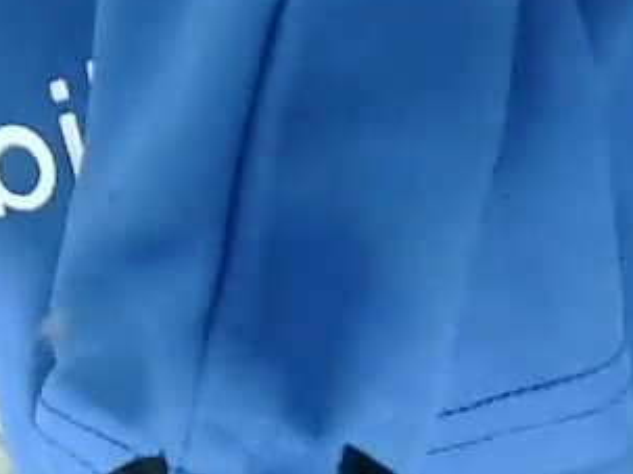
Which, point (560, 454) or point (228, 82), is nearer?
point (228, 82)

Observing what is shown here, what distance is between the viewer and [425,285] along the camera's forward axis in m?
0.157

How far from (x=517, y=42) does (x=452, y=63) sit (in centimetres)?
1.0

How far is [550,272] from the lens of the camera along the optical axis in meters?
0.161

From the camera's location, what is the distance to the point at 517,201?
15.8 cm

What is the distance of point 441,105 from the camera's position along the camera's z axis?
15.0cm

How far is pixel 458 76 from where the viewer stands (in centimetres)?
14.9

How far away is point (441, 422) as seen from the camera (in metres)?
0.170

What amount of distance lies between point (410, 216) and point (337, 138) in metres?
0.017

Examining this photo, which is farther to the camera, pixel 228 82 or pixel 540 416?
pixel 540 416

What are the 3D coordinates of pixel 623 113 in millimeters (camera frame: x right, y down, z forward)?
(48, -19, 158)

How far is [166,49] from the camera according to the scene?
0.146 metres

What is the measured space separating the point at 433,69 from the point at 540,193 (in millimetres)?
27

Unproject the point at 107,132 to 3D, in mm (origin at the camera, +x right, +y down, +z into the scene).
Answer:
(-33, -17, 150)

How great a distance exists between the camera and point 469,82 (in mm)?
149

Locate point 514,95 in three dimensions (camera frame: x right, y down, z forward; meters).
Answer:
(0.030, -0.022, 0.153)

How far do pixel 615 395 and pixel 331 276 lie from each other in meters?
0.054

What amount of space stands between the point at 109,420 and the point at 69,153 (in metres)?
0.047

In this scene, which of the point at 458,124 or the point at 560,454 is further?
the point at 560,454

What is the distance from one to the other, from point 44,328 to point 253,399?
1.53 inches

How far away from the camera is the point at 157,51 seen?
0.146 metres
